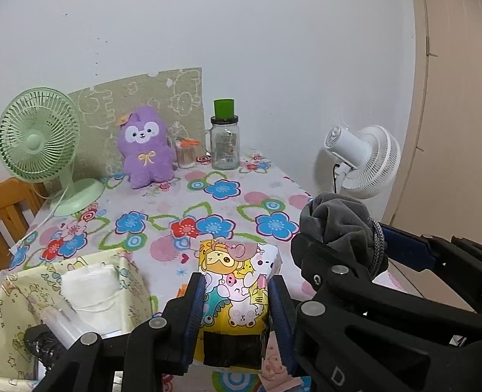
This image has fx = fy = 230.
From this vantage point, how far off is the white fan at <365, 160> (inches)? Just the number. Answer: 28.9
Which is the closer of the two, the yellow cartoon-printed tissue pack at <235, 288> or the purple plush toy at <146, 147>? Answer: yellow cartoon-printed tissue pack
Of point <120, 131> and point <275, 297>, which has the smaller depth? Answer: point <275, 297>
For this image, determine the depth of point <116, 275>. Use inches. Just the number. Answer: 8.4
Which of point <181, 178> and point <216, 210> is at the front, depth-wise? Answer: point <216, 210>
